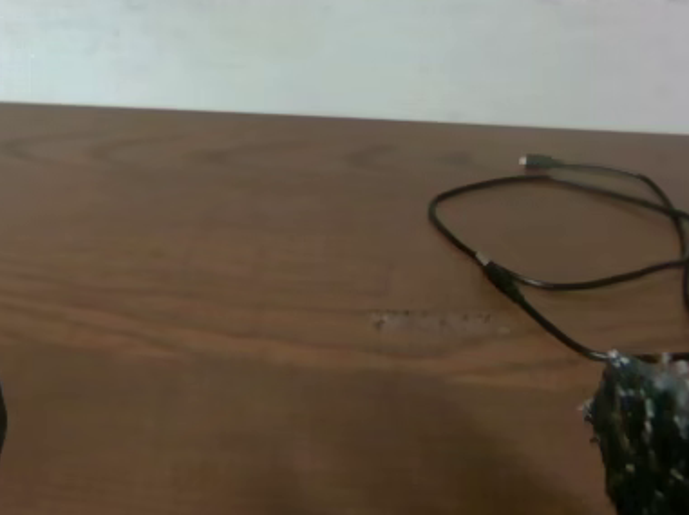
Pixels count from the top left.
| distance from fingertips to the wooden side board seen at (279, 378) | 9 inches. |
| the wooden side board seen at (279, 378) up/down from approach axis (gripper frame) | 6 inches down. |
